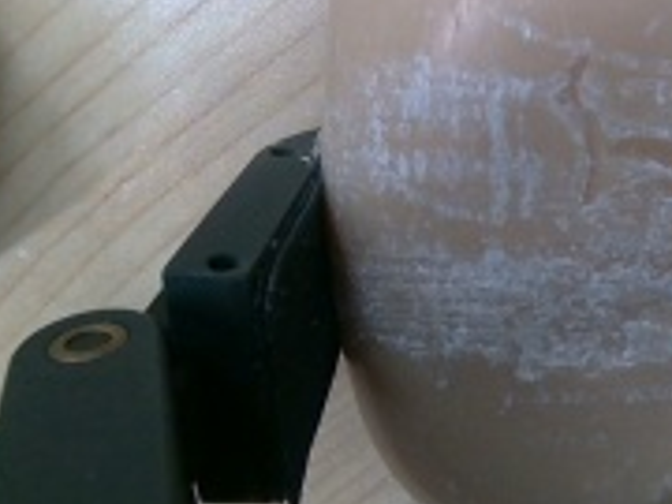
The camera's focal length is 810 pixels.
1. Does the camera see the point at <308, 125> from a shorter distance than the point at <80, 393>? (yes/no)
No
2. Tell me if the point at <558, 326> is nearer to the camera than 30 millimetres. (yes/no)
No
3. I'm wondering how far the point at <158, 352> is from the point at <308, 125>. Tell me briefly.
Approximately 51 millimetres.
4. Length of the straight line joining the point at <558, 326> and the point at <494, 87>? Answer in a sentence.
I'd say 22 millimetres.
